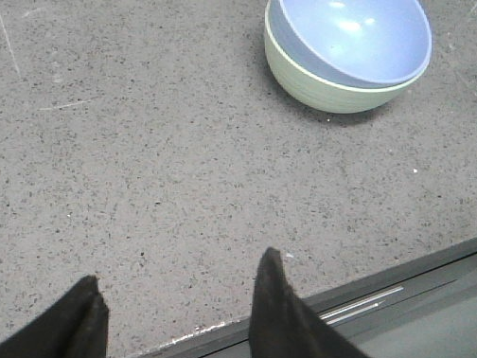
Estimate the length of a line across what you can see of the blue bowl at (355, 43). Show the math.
True size ≈ 12.3 cm
Edges: (279, 44), (431, 44)
Size in pixels = 431 - 279 = 152 px
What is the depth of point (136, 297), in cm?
30.4
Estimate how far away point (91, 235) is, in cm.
32.2
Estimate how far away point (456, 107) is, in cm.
42.0
